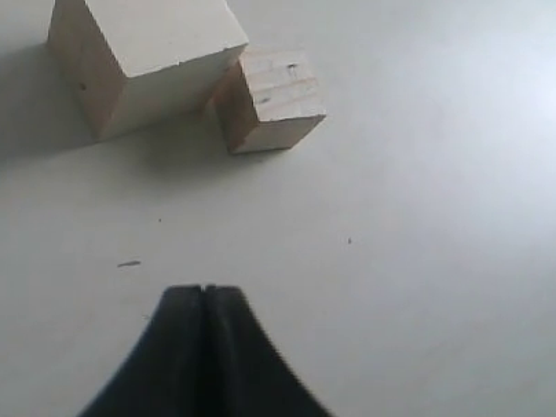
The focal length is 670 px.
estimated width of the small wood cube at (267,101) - 68 mm.
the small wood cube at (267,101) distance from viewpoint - 410 mm.
